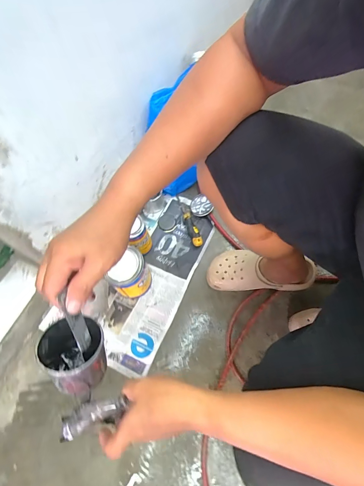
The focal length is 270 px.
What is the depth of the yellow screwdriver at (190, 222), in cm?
83.8
